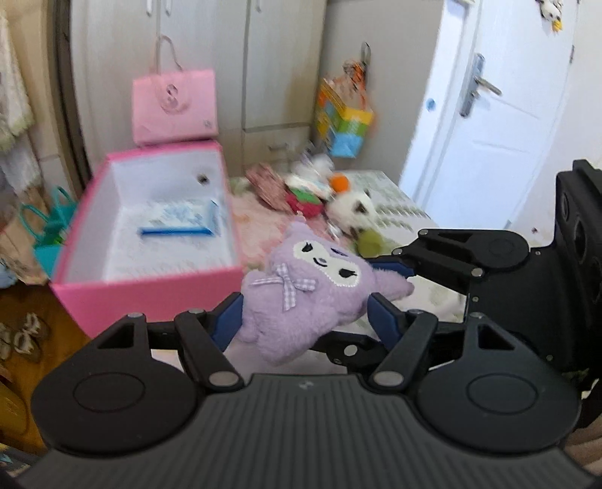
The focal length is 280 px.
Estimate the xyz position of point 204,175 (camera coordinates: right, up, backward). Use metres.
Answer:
(-0.180, 0.103, -0.479)

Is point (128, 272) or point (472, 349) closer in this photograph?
point (472, 349)

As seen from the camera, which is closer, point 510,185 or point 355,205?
point 355,205

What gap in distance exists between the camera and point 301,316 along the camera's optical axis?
0.449 feet

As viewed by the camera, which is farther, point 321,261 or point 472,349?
point 321,261

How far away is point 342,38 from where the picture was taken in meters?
0.973

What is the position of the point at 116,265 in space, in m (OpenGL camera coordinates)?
(-0.282, -0.050, -0.352)

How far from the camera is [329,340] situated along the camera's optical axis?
14.9 cm

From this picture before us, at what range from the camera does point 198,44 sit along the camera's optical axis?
85.1 centimetres

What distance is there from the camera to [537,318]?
0.341 ft

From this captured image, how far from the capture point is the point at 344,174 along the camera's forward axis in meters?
0.654

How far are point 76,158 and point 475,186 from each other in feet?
4.970

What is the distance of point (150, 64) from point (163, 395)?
3.776 feet

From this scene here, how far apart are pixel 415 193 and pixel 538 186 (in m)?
0.951

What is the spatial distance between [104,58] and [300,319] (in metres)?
1.147

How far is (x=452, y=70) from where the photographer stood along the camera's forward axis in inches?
25.18

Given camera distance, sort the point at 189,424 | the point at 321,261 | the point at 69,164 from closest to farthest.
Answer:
the point at 189,424, the point at 321,261, the point at 69,164

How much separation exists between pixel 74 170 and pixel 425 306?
1457 mm

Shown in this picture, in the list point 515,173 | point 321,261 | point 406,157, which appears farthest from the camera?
point 515,173

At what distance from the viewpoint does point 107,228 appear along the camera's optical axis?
37.3 cm

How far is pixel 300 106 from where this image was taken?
125.0cm

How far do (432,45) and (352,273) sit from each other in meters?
0.765

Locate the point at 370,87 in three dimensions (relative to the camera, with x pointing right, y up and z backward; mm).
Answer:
(236, 520, -899)
